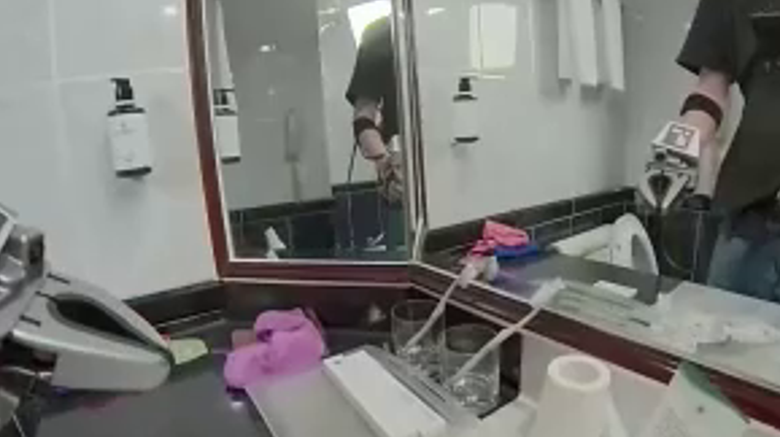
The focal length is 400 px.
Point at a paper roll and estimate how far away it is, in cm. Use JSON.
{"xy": [576, 405], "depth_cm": 35.7}
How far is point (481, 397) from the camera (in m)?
0.481
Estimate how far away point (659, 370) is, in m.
0.332
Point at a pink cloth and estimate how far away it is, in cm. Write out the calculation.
Pixel: (287, 338)
Edges: (227, 357), (318, 332)
Apparent size = sqrt((318 - 227)^2 + (357 - 332)^2) = 94 px
Actual size ≈ 15.0 cm
Depth = focal length * actual size / apparent size = 400 * 15.0 / 94 = 63.8 cm
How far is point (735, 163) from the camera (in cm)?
71.4
